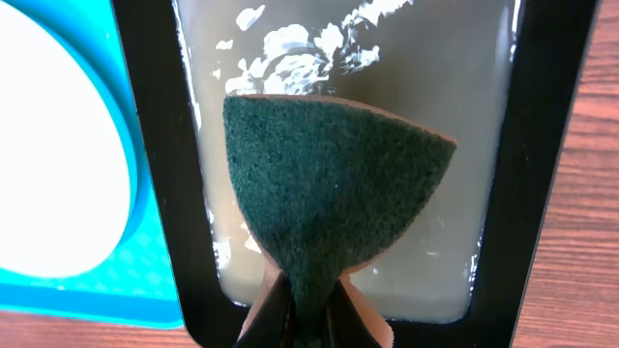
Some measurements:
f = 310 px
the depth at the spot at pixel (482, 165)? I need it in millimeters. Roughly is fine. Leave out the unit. 169
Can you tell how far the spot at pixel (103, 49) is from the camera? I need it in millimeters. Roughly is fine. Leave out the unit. 180
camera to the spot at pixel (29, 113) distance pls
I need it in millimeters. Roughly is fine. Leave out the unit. 200
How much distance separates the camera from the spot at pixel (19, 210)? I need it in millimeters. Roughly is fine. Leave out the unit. 232
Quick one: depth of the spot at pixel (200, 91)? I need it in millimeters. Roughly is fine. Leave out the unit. 179
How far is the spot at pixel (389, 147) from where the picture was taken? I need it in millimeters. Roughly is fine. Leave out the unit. 72
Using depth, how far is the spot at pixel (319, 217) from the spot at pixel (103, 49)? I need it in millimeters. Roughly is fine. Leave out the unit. 182
